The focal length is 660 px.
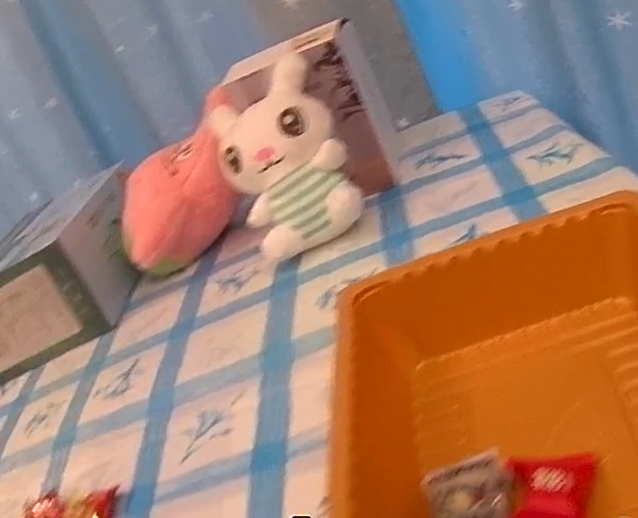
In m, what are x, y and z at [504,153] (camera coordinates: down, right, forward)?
(-0.117, 0.195, 0.701)

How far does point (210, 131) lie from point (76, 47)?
0.452 meters

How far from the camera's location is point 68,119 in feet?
3.500

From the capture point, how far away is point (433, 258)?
17.83 inches

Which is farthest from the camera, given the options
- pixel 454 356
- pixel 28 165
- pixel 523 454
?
pixel 28 165

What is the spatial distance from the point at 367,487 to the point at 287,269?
0.383 meters

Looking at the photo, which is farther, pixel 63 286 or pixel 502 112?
pixel 502 112

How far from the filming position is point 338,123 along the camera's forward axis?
71.1 centimetres

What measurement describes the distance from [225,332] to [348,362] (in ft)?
0.851

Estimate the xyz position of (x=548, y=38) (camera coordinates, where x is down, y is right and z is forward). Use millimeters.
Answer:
(-305, 291, 829)

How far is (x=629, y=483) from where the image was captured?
30.4 centimetres

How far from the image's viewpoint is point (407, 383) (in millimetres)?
443

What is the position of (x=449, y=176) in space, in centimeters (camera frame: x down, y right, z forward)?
(-8.9, 13.7, 70.7)

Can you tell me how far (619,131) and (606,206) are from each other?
20.44 inches

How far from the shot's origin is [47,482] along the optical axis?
56.4cm

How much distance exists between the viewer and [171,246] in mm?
763

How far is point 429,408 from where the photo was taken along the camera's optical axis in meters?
0.423

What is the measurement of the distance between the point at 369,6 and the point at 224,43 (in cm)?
24.6

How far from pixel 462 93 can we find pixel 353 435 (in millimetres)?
683

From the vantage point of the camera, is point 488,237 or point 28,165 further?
point 28,165

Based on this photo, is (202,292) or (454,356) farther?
(202,292)

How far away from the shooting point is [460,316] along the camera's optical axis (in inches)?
17.78

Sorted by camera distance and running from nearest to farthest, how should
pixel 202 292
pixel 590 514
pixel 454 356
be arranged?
pixel 590 514 < pixel 454 356 < pixel 202 292
